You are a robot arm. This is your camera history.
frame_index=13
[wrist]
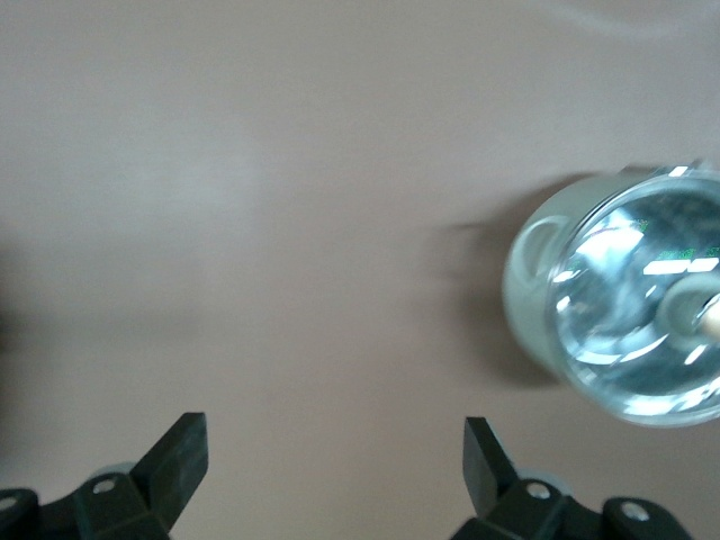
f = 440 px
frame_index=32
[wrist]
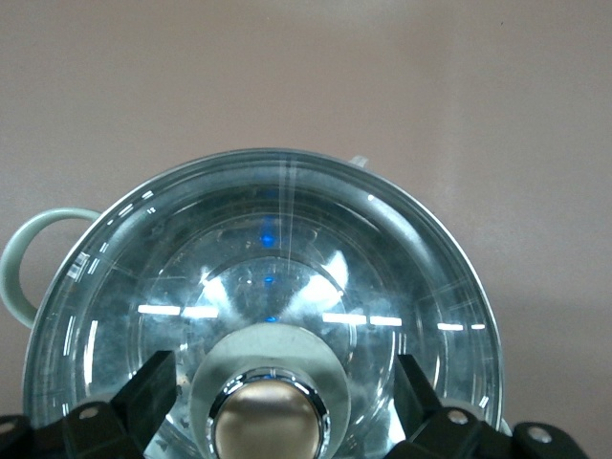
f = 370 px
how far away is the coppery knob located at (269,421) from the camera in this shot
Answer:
0.131 meters.
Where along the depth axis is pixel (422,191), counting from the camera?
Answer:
0.340 meters.
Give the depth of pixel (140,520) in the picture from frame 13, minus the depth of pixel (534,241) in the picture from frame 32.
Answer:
-0.261 meters.
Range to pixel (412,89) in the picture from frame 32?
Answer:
0.347 meters.
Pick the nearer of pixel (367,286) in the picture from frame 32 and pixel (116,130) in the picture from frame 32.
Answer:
Pixel (367,286) in the picture from frame 32.
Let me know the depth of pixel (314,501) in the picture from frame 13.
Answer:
0.583 meters.
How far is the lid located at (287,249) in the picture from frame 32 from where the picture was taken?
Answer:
0.201 meters.
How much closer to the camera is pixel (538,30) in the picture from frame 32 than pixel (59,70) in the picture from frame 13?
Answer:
0.133 meters.
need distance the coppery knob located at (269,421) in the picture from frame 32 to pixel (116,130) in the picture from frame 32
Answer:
0.291 meters.
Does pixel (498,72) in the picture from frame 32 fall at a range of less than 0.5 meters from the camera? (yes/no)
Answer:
Yes.
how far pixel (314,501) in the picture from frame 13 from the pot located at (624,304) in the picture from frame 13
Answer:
0.463 meters.
